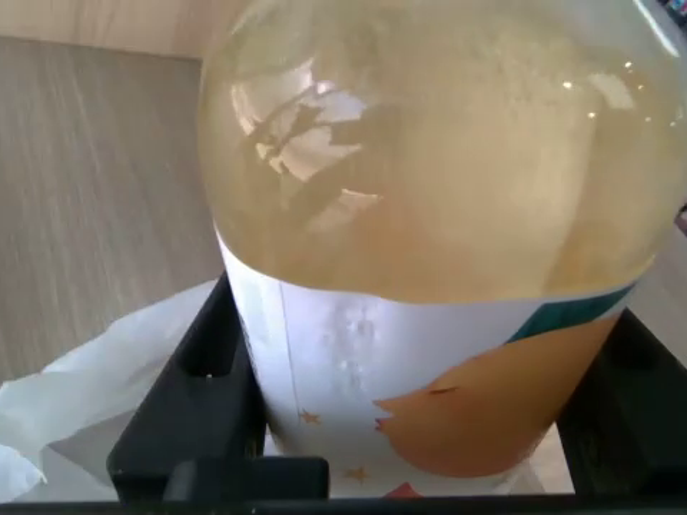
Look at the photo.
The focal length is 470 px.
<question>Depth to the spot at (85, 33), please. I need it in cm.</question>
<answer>51.9 centimeters.</answer>
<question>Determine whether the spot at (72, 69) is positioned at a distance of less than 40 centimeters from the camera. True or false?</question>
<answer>False.</answer>
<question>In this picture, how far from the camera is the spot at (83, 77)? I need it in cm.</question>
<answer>48.6 centimeters.</answer>
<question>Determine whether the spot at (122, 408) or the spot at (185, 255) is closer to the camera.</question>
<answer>The spot at (122, 408).</answer>
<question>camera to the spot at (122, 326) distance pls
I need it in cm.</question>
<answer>34.5 centimeters.</answer>
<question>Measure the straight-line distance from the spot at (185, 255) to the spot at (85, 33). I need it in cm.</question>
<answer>29.5 centimeters.</answer>
